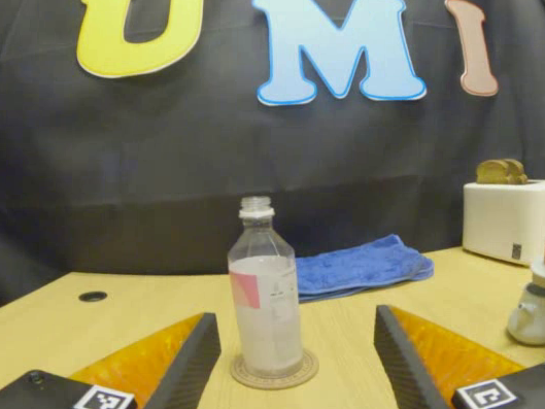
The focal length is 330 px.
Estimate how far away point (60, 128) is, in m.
0.606
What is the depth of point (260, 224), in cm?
29.0
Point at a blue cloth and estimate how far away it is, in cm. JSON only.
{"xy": [375, 264], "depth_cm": 56.9}
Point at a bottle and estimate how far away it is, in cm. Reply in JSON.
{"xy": [261, 259], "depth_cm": 27.6}
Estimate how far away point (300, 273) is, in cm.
56.7
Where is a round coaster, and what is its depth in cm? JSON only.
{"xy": [266, 382], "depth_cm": 27.2}
